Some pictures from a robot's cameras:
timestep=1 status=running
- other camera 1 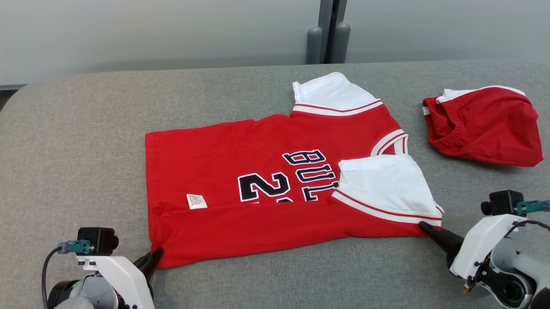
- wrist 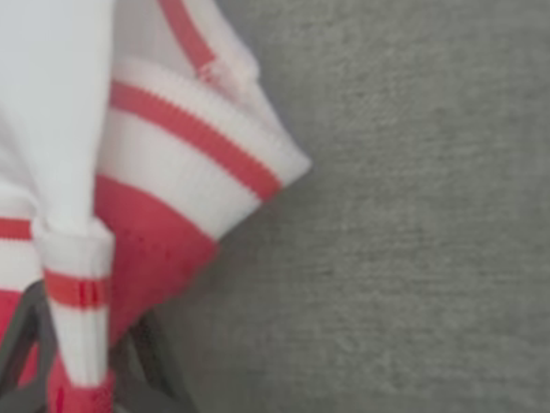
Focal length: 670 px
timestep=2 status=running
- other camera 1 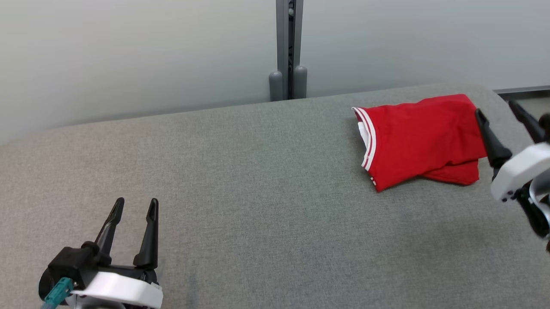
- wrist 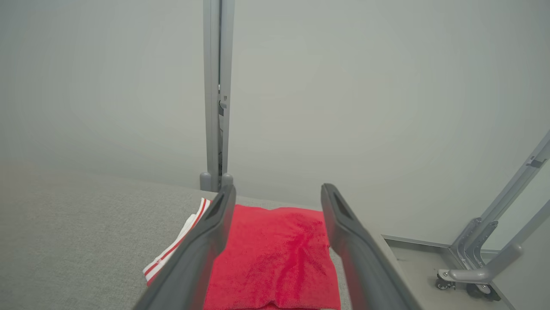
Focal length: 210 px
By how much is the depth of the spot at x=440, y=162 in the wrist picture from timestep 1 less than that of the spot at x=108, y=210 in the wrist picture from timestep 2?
241mm
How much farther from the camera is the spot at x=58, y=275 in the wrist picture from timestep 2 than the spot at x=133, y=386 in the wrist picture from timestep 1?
166mm
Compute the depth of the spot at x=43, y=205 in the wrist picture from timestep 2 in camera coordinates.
~337mm
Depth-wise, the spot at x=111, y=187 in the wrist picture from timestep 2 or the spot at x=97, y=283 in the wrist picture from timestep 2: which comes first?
the spot at x=97, y=283 in the wrist picture from timestep 2
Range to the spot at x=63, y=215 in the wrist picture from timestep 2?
~321mm
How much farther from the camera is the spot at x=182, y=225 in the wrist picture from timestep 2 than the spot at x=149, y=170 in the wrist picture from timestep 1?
253mm
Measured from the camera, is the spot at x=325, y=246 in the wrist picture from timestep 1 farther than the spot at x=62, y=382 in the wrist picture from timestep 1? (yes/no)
yes
